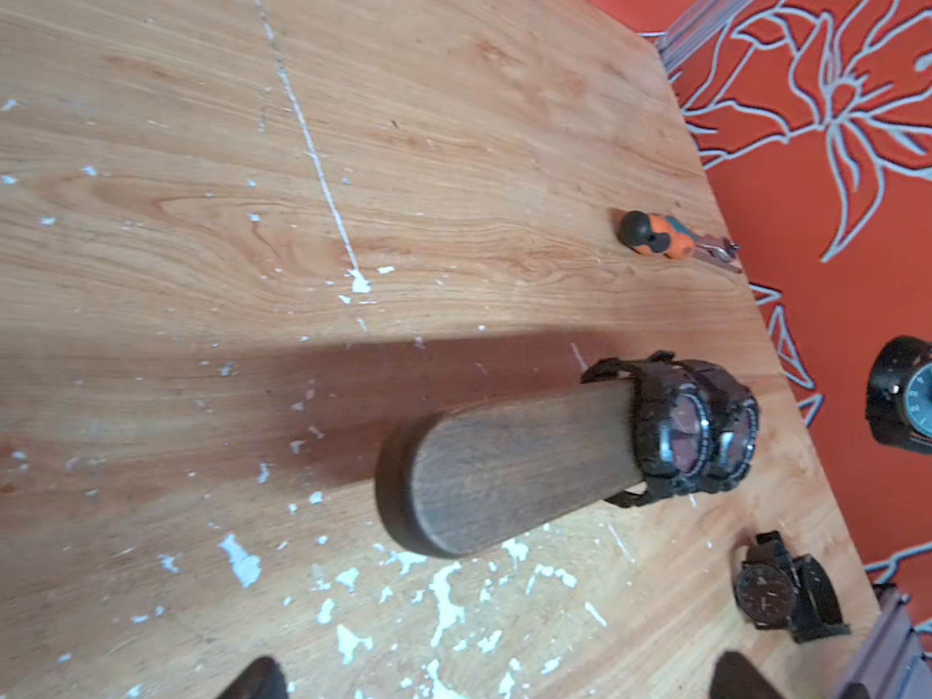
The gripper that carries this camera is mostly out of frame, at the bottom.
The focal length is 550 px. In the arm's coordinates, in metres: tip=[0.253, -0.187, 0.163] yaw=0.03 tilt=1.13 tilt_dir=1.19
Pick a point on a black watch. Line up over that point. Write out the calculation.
Black watch: at (672, 419)
Going straight down, the gripper lands at: (232, 691)
Gap right in the picture ≈ 0.143 m
Gap up in the picture ≈ 0.103 m
Picture right, in the arm's axes = (cos(yaw), sin(yaw)) = (cos(0.03), sin(0.03)) = (1.000, 0.030)
Picture up, in the arm's axes = (-sin(yaw), cos(yaw)) = (-0.030, 1.000)
Move = gap right · picture right + gap up · picture up = 0.143 · (1.000, 0.030) + 0.103 · (-0.030, 1.000) = (0.140, 0.107) m
New position = tip + move = (0.253, -0.187) + (0.140, 0.107) = (0.393, -0.080) m
Length of the move = √(0.140² + 0.107²) = 0.176 m
Lined up already (within 0.02 m)? 0.176 ≥ 0.02, so no
